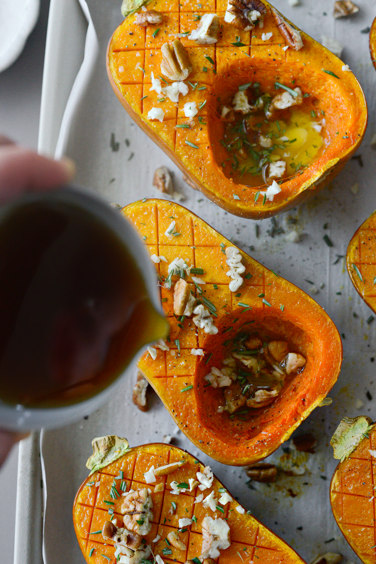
### how big is the roasted squash half at (231, 319) lengthwise
Answer in cm. Use a full sentence.
The longest side of the roasted squash half at (231, 319) is approximately 16 centimeters.

### Tell me the width of the roasted squash half at (231, 319) in the real world. Answer in cm. Use a full sentence.
The real width of the roasted squash half at (231, 319) is roughly 11 centimeters.

### The pecan half at (287, 31) — real length? Answer in cm. Use a full sentence.
A ruler laid along the pecan half at (287, 31) would read about 3 centimeters.

### For this image, determine the depth of the pecan half at (287, 31). Answer in cm. Use a full sentence.
Judging by eye, the pecan half at (287, 31) is 36 centimeters from the camera.

